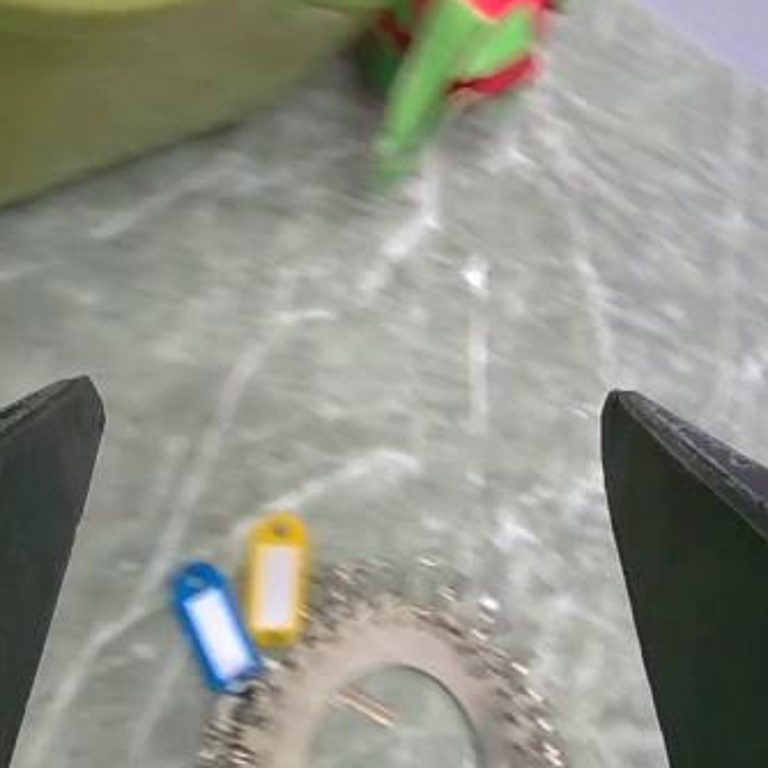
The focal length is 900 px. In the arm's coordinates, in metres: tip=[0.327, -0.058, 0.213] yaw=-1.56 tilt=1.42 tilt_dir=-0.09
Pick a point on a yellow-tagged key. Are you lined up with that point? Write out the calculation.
Yellow-tagged key: at (279, 543)
Going straight down, the gripper lands at: (17, 586)
Offset right in the image ≈ 0.092 m
Offset up in the image ≈ 0.027 m
Image right, in the arm's axes = (cos(yaw), sin(yaw)) = (cos(-1.56), sin(-1.56)) = (0.011, -1.000)
Image up, in the arm's axes = (-sin(yaw), cos(yaw)) = (1.000, 0.011)
Move = offset right · image right + offset up · image up = 0.092 · (0.011, -1.000) + 0.027 · (1.000, 0.011) = (0.028, -0.092) m
New position = tip + move = (0.327, -0.058) + (0.028, -0.092) = (0.355, -0.150) m
Distance to move = √(0.028² + (-0.092)²) = 0.096 m
Lined up (within 0.02 m)? 0.096 ≥ 0.02, so no
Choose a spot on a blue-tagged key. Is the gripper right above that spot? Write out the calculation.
Blue-tagged key: at (208, 610)
Going straight down, the gripper lands at: (17, 586)
Offset right in the image ≈ 0.067 m
Offset up in the image ≈ 0.000 m
Image right, in the arm's axes = (cos(yaw), sin(yaw)) = (cos(-1.56), sin(-1.56)) = (0.011, -1.000)
Image up, in the arm's axes = (-sin(yaw), cos(yaw)) = (1.000, 0.011)
Move = offset right · image right + offset up · image up = 0.067 · (0.011, -1.000) + 0.000 · (1.000, 0.011) = (0.001, -0.067) m
New position = tip + move = (0.327, -0.058) + (0.001, -0.067) = (0.328, -0.125) m
Distance to move = √(0.001² + (-0.067)²) = 0.067 m
Lined up (within 0.02 m)? 0.067 ≥ 0.02, so no
